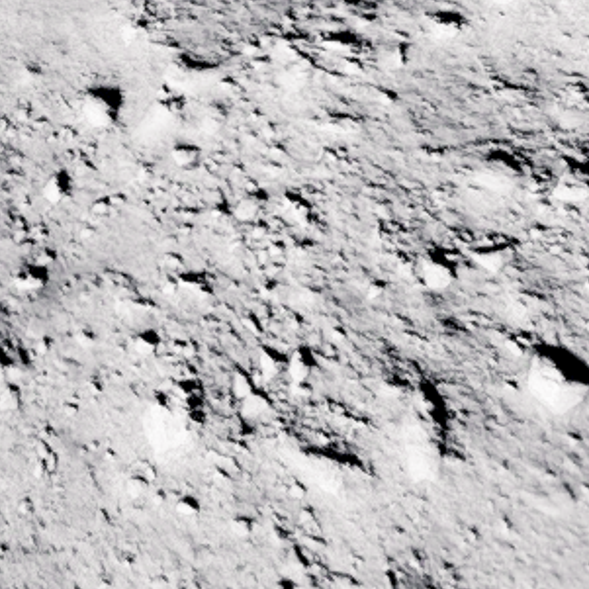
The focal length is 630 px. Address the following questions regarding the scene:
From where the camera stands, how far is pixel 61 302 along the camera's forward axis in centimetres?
108

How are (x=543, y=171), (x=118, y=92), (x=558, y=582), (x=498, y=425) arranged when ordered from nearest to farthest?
1. (x=558, y=582)
2. (x=498, y=425)
3. (x=543, y=171)
4. (x=118, y=92)

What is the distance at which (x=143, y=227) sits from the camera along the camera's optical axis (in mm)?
1105

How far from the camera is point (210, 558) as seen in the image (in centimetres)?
92

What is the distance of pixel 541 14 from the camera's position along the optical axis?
44.0 inches

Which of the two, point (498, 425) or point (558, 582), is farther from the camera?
point (498, 425)

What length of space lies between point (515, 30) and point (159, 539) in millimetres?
1024

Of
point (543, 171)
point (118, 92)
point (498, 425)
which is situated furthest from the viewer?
point (118, 92)

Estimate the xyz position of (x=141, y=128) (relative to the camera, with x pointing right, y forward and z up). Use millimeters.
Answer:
(-306, 1184, 334)

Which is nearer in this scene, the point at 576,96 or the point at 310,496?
the point at 310,496

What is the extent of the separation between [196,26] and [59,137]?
0.37 metres

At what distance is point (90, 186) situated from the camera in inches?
45.4

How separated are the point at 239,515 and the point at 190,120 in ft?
2.29

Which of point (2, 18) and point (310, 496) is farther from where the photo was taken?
point (2, 18)

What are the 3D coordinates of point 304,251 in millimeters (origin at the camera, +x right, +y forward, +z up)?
(11, 1050, 78)

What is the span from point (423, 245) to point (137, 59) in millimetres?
717

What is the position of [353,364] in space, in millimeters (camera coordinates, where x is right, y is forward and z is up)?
(81, 978, -96)

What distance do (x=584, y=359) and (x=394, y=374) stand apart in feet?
0.84

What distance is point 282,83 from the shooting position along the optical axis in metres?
1.17

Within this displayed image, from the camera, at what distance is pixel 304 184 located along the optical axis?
1.09 m

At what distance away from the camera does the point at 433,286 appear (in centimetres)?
100

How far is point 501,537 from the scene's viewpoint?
88cm

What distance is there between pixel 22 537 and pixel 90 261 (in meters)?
0.44
